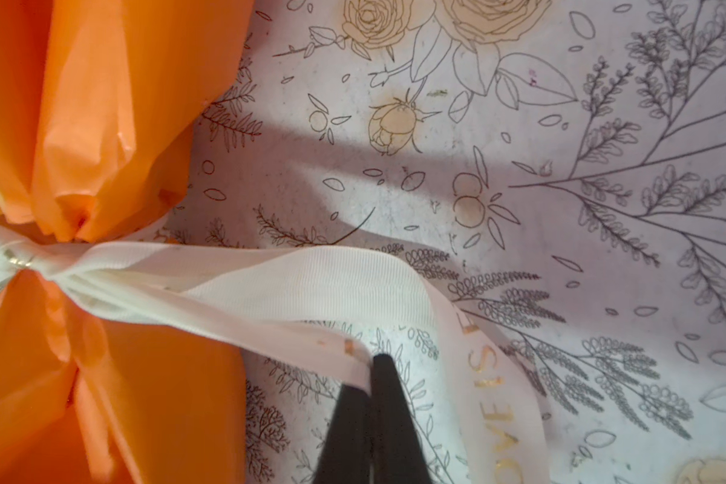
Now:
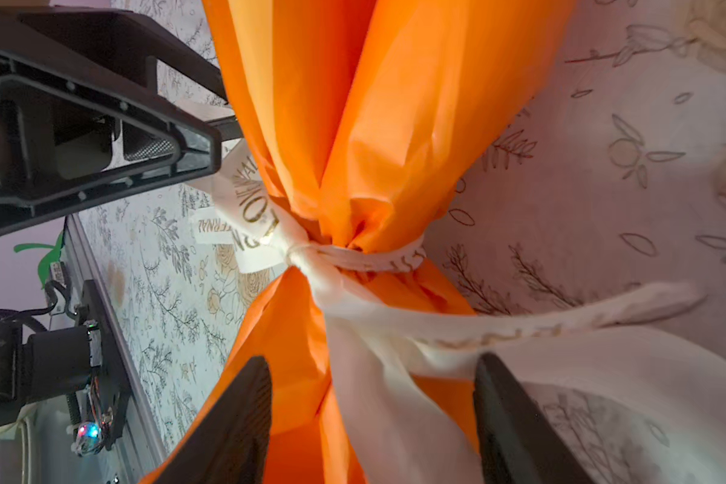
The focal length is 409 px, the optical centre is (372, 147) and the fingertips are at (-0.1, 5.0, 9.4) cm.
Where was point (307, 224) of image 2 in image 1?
[26, 230]
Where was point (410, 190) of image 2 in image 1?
[109, 181]
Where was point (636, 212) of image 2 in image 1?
[330, 162]
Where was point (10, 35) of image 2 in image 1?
out of view
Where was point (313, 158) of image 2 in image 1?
[17, 167]
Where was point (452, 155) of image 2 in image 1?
[140, 143]
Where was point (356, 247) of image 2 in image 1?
[81, 240]
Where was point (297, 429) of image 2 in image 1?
[52, 425]
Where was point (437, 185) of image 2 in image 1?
[133, 172]
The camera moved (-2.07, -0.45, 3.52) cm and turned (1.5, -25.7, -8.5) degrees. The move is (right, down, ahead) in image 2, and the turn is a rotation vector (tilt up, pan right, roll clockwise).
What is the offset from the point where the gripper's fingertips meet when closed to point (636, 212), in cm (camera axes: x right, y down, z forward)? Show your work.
In image 1: (330, 162)
Lens distortion: small
With the camera's turn undone = (330, 162) rotated by (-1.5, 25.7, 8.5) degrees = (516, 182)
Disparity in x = 516 − 636 = -120 px
Pixels from centre = 516 − 372 = 144 px
Depth = (focal length × move right − pixels from centre × move ahead) / disparity = (409 × (-2.07) − 144 × 3.52) / (-120) = (-846.63 − 506.88) / (-120) = -1353.51 / (-120) = 11.3 cm
Right of the camera = (x − centre x) × depth / focal length = (636 − 372) × 11.3 / 409 = 7.3 cm
Down from the camera = (y − centre y) × depth / focal length = (212 − 147) × 11.3 / 409 = 1.8 cm
From the fingertips = (right, down, depth) − fingertips = (7.3, 1.8, 11.3) − (-0.1, 5.0, 9.4) = (7.4, -3.2, 1.9) cm
Is that point where the fingertips would close? no
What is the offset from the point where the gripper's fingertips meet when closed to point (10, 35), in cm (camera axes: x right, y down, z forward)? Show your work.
In image 1: out of view, so can't triangulate
Depth ≈ 12.5 cm
Right of the camera ≈ -11.1 cm
Down from the camera ≈ -3.2 cm
From the fingertips = (right, down, depth) − fingertips = (-11.1, -3.2, 12.5) − (-0.1, 5.0, 9.4) = (-11.0, -8.2, 3.1) cm
Is that point where the fingertips would close? no
